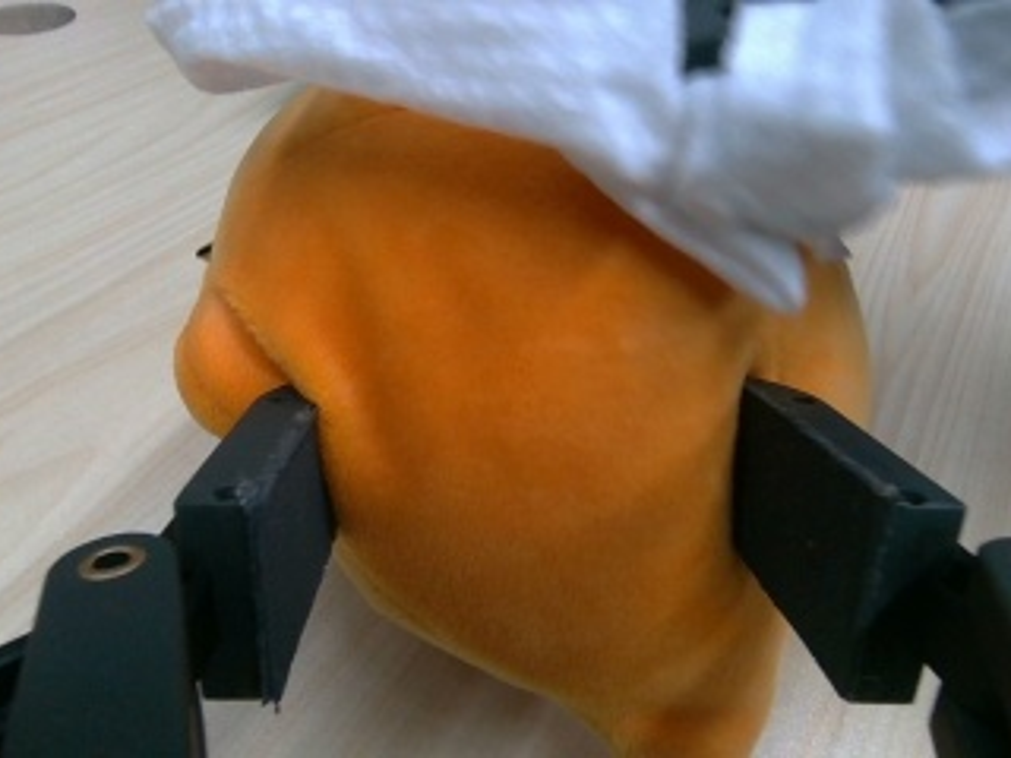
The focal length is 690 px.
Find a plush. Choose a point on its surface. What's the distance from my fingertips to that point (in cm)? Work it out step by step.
Where the fingertips would meet: pixel (529, 424), depth: about 11.4 cm
Plush: pixel (519, 352), depth: about 7.7 cm
Ahead = object depth - fingertip depth = 7.7 - 11.4 = -3.7 cm
Right of the fingertips: about -0.4 cm
Down from the fingertips: about -1.0 cm
Distance = sqrt(ahead^2 + right^2 + down^2) = sqrt((-3.7)^2 + (-0.4)^2 + (-1.0)^2) = 3.9 cm
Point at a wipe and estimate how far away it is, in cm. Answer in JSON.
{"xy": [867, 96], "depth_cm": 5.8}
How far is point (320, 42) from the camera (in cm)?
7.3
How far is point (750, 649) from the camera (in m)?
0.093
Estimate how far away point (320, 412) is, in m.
0.085
